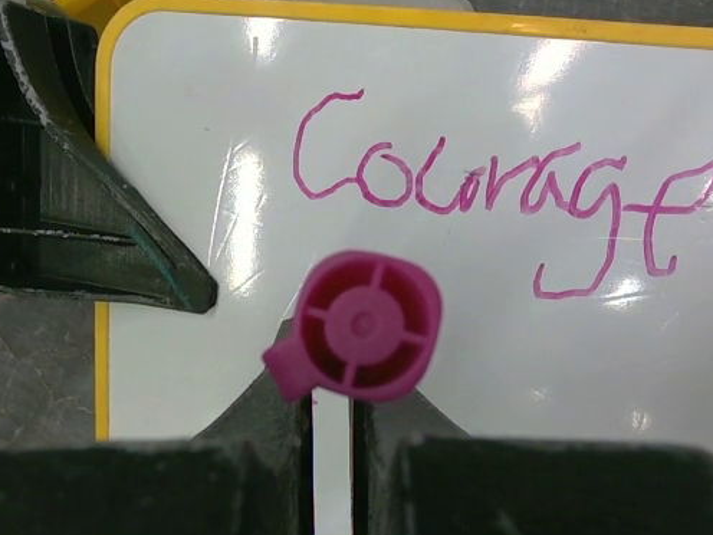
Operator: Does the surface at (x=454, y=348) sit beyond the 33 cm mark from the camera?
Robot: no
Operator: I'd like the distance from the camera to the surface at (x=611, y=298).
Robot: 18.3 cm or so.
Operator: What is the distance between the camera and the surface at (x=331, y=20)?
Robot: Roughly 18.4 cm.
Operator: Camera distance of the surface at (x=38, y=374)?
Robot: Somewhere near 34.2 cm.
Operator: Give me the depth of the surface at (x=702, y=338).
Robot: Looks like 17.9 cm.
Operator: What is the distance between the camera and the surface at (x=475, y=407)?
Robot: I'd say 19.9 cm.
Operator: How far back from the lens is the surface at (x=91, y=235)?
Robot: I'd estimate 20.3 cm.
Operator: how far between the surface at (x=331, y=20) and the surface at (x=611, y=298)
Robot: approx 12.9 cm
